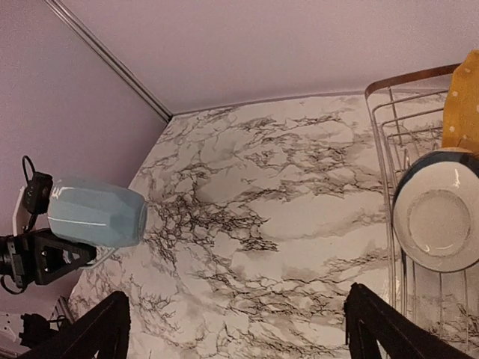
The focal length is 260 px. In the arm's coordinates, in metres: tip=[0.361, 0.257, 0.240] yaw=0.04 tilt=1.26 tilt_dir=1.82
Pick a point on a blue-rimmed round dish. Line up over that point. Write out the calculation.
Blue-rimmed round dish: at (437, 221)
Going straight down, the gripper lands at: (345, 337)
Offset right in the picture ≈ 0.113 m
Offset up in the picture ≈ 0.053 m
Picture right, in the arm's axes = (cos(yaw), sin(yaw)) = (cos(0.04), sin(0.04)) = (0.999, 0.040)
Picture up, in the arm's axes = (-sin(yaw), cos(yaw)) = (-0.040, 0.999)
Move = offset right × picture right + offset up × picture up = 0.113 × (0.999, 0.040) + 0.053 × (-0.040, 0.999) = (0.111, 0.057) m
Target = tip + move = (0.361, 0.257) + (0.111, 0.057) = (0.472, 0.314) m
Length of the move = √(0.111² + 0.057²) = 0.125 m
Lined up to begin with (within 0.02 m)? 0.125 ≥ 0.02, so no
